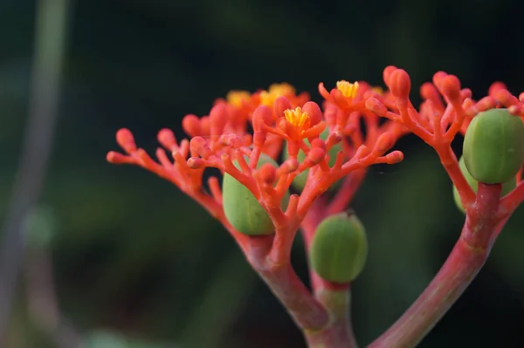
What's the physical length of the red stem at (286, 286)? In inches, please.
0.8 in
So how far away from us is the yellow flower center at (276, 93) in this picture? In inches, please.
7.2 in
Any idea how far the red stem at (286, 286) is from the unripe green fruit at (247, 205)? In inches, please.
0.7 in
How wide is the unripe green fruit at (247, 205), for grasping purposes? In inches, please.
0.4 in
